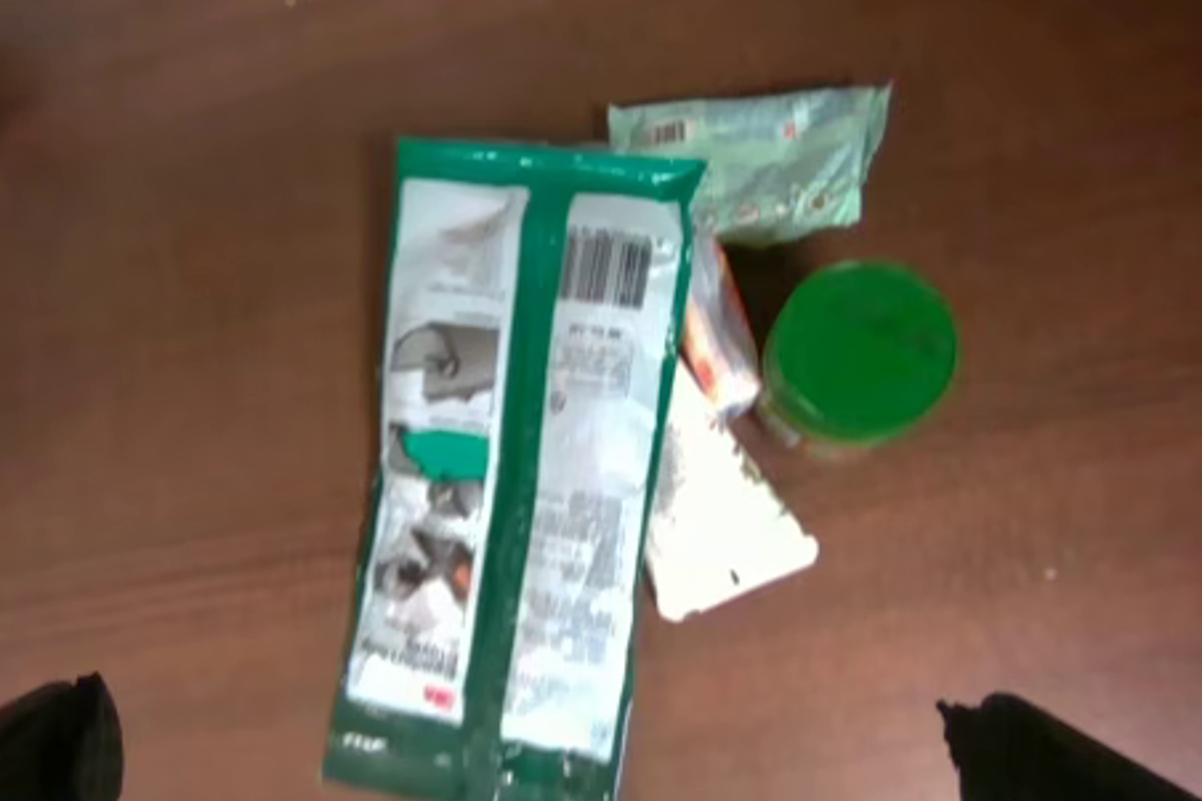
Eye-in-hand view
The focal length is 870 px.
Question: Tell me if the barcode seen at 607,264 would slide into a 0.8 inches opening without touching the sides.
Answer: no

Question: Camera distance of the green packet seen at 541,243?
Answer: Depth: 14.5 inches.

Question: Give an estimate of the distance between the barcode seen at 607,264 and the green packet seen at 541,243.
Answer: 1.2 inches

